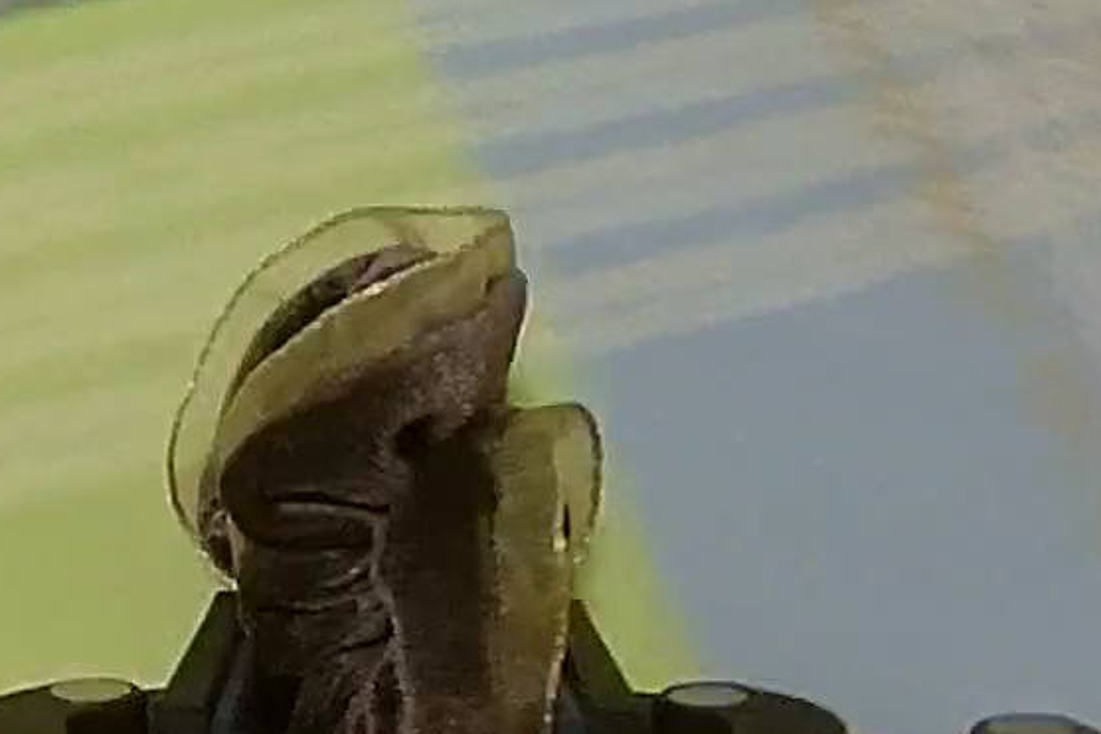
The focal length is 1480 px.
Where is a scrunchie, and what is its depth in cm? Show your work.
Pixel: (398, 578)
Edges: (236, 619), (601, 473)
Size in the image = √((601 - 236)² + (619 - 473)²) = 393 px
Real size ≈ 3.8 cm
Distance = focal length · real size / size in the image = 1480 · 3.8 / 393 = 14.3 cm
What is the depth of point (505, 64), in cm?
21.6
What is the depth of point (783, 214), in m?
0.211
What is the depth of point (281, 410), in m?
0.137
